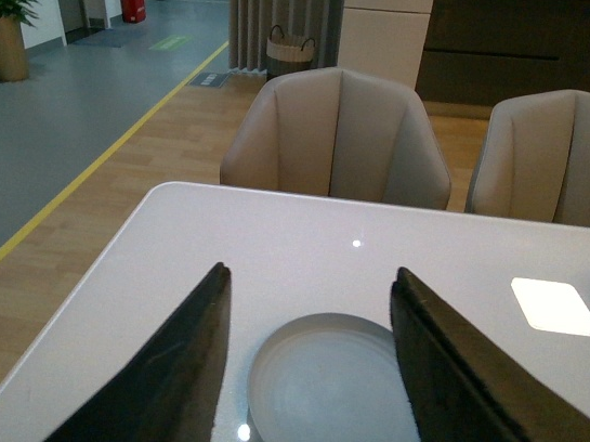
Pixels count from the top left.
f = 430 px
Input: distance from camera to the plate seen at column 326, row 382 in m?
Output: Roughly 0.469m.
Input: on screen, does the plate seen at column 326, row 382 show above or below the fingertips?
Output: The plate seen at column 326, row 382 appears below the fingertips in the camera image.
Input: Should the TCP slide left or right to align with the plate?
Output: The plate? right.
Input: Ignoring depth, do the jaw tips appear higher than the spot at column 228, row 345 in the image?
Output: Yes.
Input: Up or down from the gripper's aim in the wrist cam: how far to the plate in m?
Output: Should be 0.349m down.
